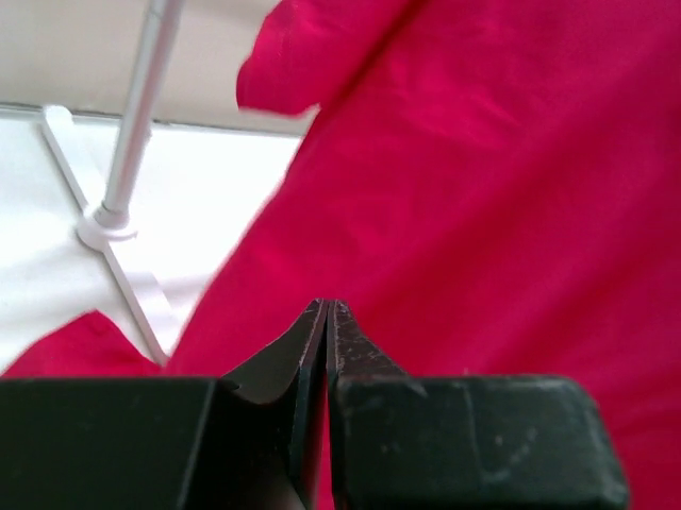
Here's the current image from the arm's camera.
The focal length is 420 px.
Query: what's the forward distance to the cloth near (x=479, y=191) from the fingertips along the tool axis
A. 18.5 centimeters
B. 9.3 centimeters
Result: B. 9.3 centimeters
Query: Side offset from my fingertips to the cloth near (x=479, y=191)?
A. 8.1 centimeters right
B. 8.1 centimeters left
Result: A. 8.1 centimeters right
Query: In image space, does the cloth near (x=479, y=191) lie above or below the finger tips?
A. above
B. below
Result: A. above
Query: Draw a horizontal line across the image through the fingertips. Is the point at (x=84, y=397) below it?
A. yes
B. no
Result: A. yes
